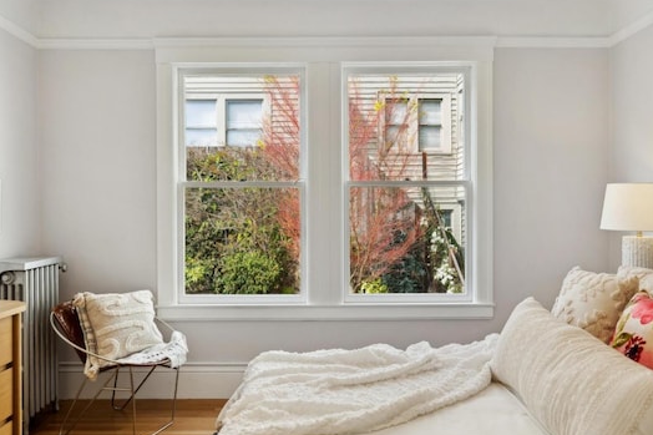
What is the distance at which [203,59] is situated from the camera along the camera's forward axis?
3.51 m

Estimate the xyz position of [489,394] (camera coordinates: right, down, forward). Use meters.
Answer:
(0.63, 0.69, 2.01)

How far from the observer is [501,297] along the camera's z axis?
11.8 feet

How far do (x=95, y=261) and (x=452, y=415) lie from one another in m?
2.67

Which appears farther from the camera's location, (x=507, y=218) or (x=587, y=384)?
(x=507, y=218)

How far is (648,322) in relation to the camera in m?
1.72

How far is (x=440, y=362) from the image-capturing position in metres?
2.31

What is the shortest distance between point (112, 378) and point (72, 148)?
62.3 inches

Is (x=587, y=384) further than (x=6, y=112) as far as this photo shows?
No

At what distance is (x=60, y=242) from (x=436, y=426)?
287 cm

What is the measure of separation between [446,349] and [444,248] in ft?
4.01

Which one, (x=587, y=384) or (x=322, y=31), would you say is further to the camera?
(x=322, y=31)

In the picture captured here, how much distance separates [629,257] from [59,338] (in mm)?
3521

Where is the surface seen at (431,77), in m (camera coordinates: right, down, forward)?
(0.74, -0.99, 3.65)

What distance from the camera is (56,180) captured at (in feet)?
11.5

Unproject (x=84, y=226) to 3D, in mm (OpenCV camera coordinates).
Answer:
(-1670, 60, 3515)

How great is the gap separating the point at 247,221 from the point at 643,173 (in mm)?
2574

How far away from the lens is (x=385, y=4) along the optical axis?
352cm

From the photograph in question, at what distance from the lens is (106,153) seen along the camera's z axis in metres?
3.52

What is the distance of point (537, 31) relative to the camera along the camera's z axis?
11.7 ft

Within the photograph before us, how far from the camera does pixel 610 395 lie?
1389 millimetres
